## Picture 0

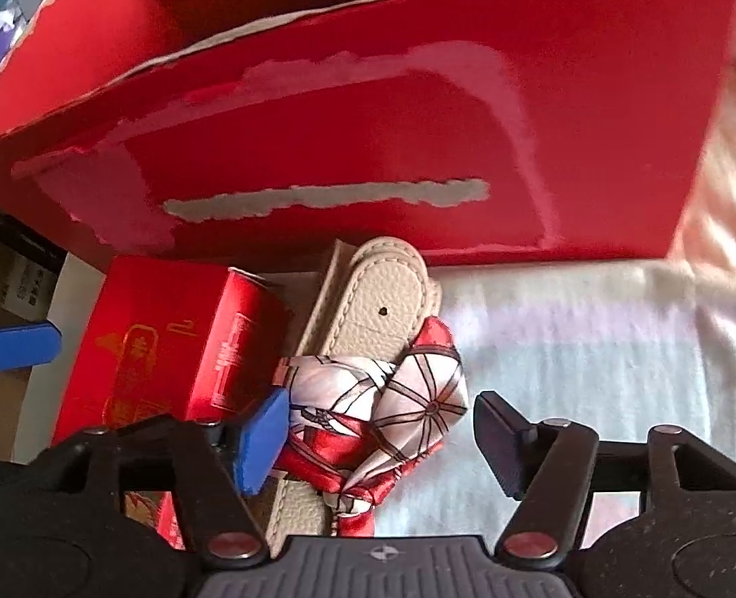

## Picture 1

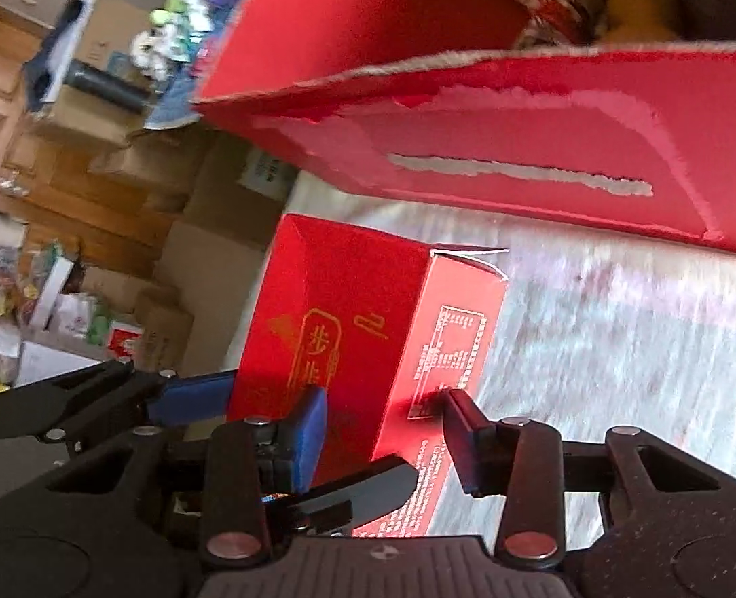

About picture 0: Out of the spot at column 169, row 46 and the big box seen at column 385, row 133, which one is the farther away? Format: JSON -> {"estimate": "spot at column 169, row 46"}
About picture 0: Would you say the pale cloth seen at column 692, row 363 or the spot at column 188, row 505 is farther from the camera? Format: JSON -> {"estimate": "pale cloth seen at column 692, row 363"}
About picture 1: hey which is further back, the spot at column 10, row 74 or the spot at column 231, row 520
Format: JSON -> {"estimate": "spot at column 10, row 74"}
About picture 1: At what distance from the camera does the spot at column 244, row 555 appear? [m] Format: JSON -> {"estimate_m": 0.055}
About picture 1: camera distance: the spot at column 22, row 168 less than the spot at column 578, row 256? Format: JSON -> {"estimate": false}
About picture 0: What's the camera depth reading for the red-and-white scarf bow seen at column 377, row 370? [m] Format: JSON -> {"estimate_m": 0.133}
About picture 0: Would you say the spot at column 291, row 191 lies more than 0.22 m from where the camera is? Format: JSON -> {"estimate": false}
